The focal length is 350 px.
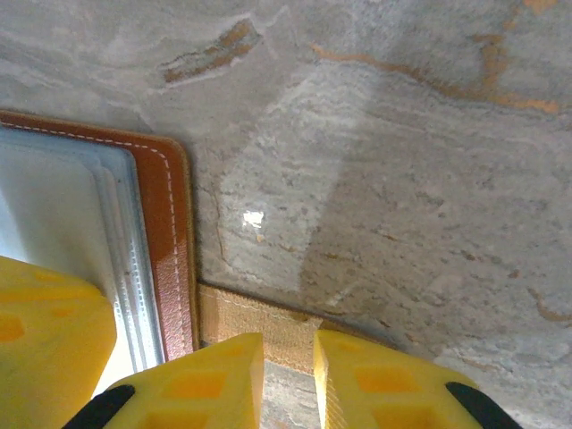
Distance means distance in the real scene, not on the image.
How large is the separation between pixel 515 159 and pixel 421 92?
0.068 feet

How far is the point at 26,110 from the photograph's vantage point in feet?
0.307

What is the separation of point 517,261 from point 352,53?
52mm

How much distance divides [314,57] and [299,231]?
0.123ft

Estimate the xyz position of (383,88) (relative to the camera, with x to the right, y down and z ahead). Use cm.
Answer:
(1.8, -2.3, 6.4)

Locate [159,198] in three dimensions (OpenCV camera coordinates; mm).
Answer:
(-32, -4, 87)

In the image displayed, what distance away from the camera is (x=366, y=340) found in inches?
3.52

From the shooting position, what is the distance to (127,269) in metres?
0.097

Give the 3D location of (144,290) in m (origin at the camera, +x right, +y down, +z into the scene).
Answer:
(-0.041, 0.021, 0.099)

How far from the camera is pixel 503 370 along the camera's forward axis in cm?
8.0

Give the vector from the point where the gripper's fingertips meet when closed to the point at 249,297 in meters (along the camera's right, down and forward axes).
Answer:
(-0.011, -0.013, 0.003)

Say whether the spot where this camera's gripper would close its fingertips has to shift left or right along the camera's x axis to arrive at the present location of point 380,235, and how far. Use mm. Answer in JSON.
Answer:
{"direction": "right", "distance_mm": 19}

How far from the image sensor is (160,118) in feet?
0.267

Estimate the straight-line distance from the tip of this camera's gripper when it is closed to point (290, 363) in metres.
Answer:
0.011

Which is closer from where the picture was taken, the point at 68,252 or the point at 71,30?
the point at 71,30

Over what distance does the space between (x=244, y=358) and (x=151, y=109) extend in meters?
0.060

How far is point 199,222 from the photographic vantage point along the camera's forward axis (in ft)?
0.297

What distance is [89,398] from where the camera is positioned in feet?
0.280

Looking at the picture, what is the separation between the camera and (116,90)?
0.269 feet

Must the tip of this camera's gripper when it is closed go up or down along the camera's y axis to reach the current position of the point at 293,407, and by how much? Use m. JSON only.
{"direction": "down", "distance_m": 0.026}

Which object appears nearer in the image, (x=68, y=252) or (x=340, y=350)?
(x=340, y=350)

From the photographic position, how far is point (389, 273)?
0.260 feet

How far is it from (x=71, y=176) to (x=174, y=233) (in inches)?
1.20

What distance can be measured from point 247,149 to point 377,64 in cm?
3.2
